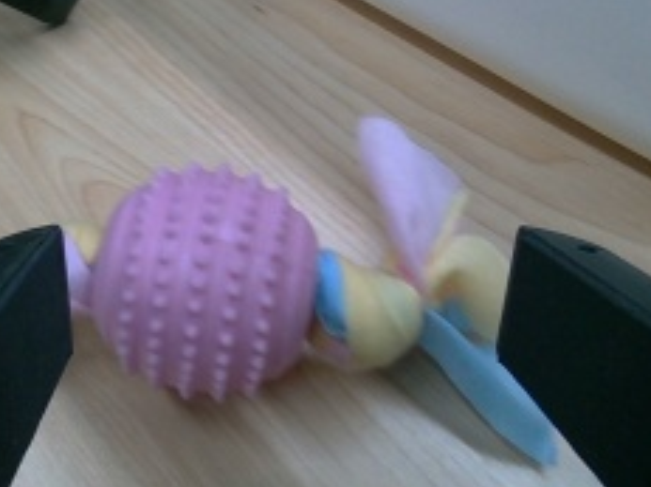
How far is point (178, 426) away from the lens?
0.159m

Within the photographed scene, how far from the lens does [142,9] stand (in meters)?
0.256

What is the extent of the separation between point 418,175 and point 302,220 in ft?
0.099

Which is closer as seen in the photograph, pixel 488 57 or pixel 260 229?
pixel 260 229

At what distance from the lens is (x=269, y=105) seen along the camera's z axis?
0.228 meters

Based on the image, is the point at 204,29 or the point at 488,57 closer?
the point at 488,57

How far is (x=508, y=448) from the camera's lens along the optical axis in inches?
6.44

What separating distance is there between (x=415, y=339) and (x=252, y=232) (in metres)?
0.047

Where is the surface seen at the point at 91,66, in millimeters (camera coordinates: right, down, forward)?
(-93, -71, 234)

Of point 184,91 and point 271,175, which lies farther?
point 184,91

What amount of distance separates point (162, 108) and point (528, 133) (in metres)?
0.132

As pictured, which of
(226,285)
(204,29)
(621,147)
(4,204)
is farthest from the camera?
(204,29)

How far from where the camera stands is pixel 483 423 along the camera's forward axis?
16.7 cm

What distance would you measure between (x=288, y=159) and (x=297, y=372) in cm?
7.8

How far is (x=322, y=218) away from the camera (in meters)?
0.200

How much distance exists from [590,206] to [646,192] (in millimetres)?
20

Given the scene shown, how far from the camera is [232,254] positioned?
0.130 meters

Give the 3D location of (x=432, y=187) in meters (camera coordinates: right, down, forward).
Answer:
(0.025, -0.014, 0.152)

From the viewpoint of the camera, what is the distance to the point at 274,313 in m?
0.131

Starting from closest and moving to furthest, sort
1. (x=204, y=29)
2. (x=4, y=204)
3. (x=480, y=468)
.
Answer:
(x=480, y=468)
(x=4, y=204)
(x=204, y=29)

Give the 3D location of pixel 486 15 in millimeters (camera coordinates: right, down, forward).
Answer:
(53, -77, 216)

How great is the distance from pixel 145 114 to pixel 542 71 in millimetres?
139

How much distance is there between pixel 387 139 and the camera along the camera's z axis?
0.151 metres
